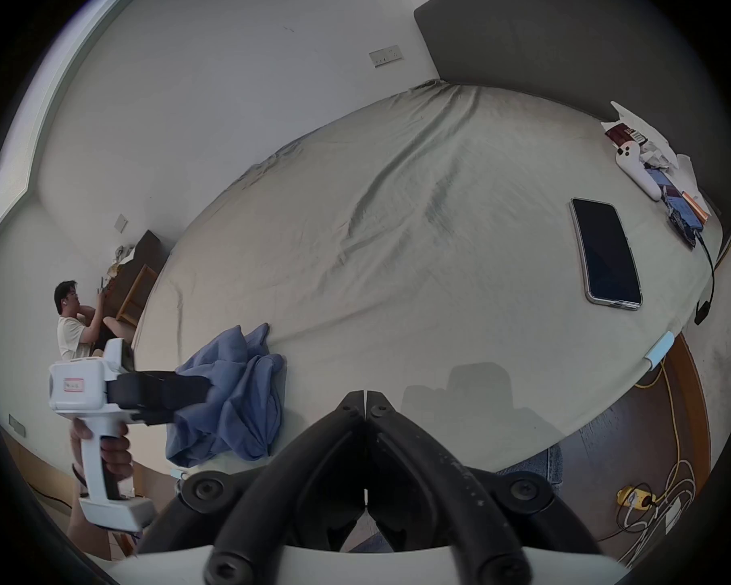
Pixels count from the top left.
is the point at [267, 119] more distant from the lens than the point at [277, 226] Yep.
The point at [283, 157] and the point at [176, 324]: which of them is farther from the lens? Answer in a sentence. For the point at [283, 157] versus the point at [176, 324], the deeper object is the point at [283, 157].
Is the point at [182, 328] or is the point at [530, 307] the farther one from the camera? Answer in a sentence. Of the point at [182, 328] and the point at [530, 307], the more remote from the camera is the point at [182, 328].
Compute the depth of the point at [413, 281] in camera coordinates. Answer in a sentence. The range from the camera to the point at [413, 281] is 250 mm.
